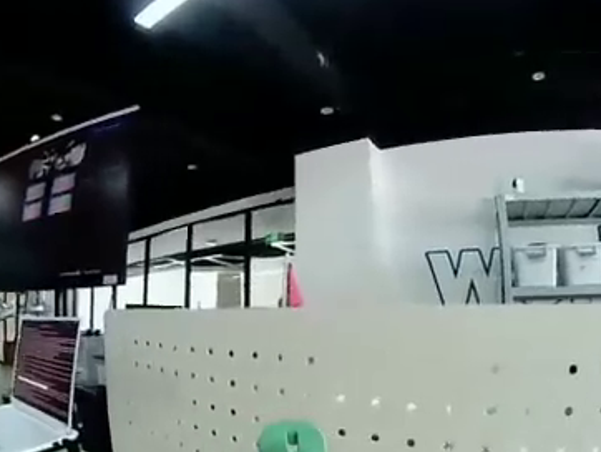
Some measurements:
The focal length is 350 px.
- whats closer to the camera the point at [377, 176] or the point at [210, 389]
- The point at [210, 389].
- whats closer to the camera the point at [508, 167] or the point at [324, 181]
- The point at [508, 167].
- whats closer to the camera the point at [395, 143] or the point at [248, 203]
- The point at [395, 143].
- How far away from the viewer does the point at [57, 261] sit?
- About 56 centimetres.
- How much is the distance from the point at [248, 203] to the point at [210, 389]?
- About 400 centimetres.
